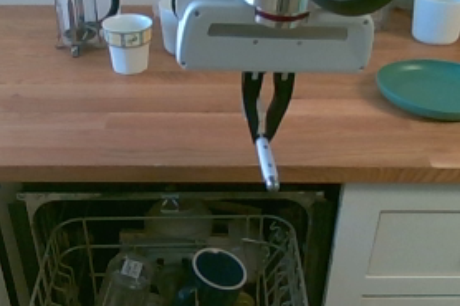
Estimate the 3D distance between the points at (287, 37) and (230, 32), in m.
0.057
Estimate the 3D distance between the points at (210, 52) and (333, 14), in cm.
18.8
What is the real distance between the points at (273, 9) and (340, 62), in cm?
10.7
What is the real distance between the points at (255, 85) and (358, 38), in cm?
11.4
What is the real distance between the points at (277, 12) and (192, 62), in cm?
10.4
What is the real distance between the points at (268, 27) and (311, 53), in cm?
5.4
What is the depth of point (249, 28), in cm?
64.8
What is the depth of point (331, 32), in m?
0.654
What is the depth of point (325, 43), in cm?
66.0
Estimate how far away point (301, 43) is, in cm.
65.9
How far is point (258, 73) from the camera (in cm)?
69.0
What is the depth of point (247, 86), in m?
0.701
